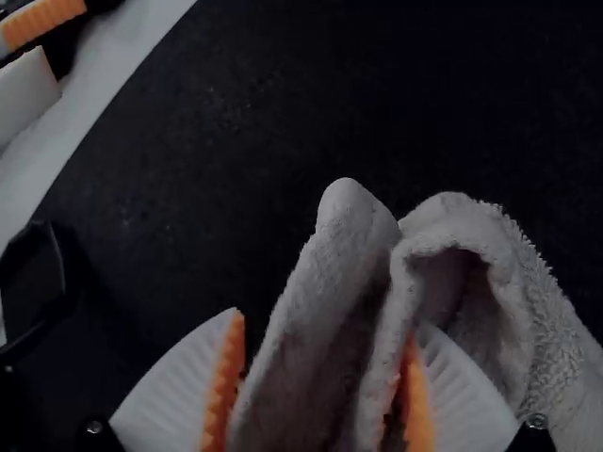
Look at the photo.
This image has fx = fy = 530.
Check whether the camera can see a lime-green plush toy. no
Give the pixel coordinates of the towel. x=320, y=283
